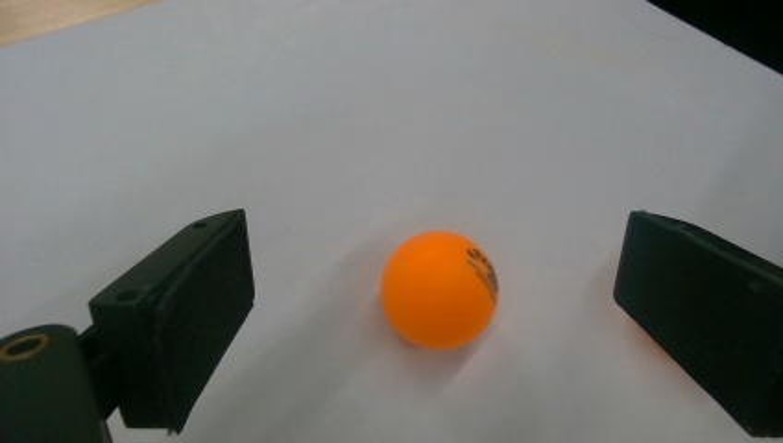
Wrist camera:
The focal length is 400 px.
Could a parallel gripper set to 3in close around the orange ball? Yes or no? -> yes
